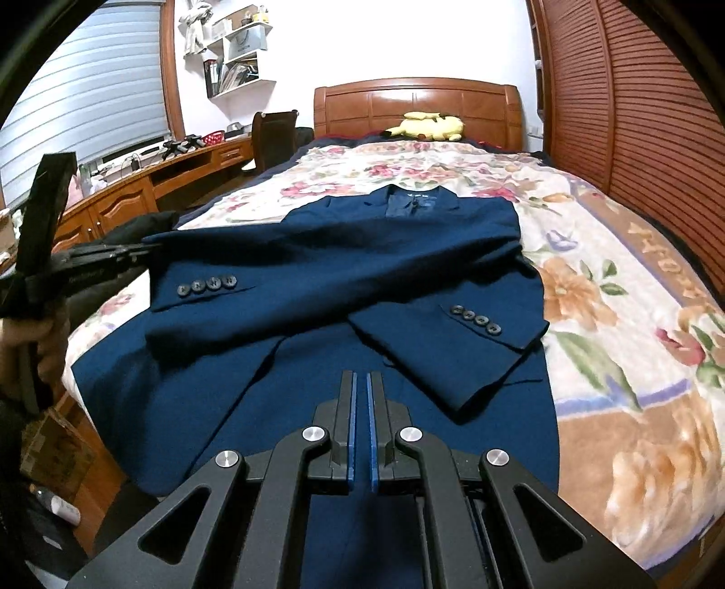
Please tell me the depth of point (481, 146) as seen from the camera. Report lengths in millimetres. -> 1217 mm
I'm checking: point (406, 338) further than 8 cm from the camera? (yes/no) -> yes
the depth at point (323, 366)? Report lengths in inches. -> 7.6 in
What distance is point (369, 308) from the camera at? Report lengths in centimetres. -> 23.4 cm
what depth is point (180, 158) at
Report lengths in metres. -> 1.179 m
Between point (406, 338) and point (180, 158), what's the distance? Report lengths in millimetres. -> 1653 mm
